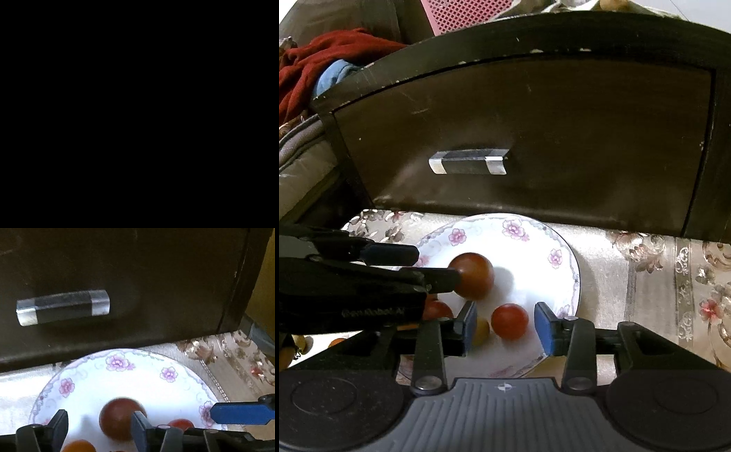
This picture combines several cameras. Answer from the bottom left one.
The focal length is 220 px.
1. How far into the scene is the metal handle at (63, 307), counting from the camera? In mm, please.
198 mm.
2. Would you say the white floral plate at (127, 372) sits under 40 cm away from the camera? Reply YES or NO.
YES.
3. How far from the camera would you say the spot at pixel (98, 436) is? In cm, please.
19.2 cm.
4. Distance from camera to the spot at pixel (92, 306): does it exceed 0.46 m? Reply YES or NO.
NO.
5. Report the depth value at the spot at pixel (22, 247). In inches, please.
6.4 in.
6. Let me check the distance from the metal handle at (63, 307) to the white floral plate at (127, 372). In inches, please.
3.9 in.
